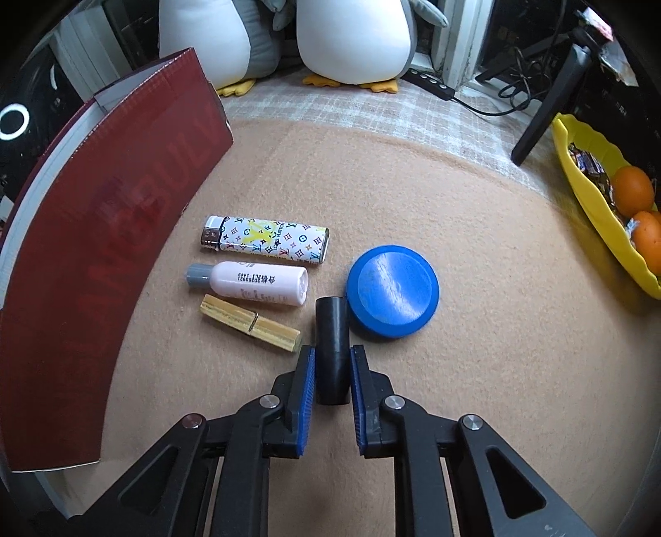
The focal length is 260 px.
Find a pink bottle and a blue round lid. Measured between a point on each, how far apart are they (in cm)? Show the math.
Pink bottle: pixel (252, 283), depth ≈ 12.4 cm
Blue round lid: pixel (393, 291), depth ≈ 12.4 cm
Gap in the image plane ≈ 7.0 cm
Depth gap = 12.4 - 12.4 = 0.0 cm
Straight-line distance = sqrt(gap in the image plane^2 + depth gap^2) = sqrt(7.0^2 + 0.0^2) = 7.0 cm
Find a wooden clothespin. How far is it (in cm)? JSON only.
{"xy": [250, 323], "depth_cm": 12.5}
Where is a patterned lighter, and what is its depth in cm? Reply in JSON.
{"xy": [267, 240], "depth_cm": 14.1}
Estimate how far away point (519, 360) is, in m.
0.12
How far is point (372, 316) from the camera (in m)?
0.12
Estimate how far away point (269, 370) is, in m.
0.13
